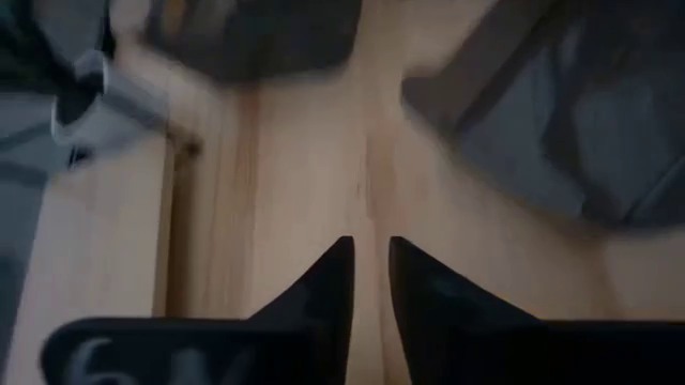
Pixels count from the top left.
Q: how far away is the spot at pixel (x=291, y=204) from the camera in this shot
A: around 29.2 centimeters
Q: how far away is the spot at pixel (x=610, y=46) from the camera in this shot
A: around 22.3 centimeters
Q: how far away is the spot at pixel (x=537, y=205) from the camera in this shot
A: around 21.6 centimeters
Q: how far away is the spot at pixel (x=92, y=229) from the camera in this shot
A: around 34.2 centimeters
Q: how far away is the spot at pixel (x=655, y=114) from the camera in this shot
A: around 20.3 centimeters
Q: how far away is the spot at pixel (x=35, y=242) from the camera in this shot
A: around 38.0 centimeters
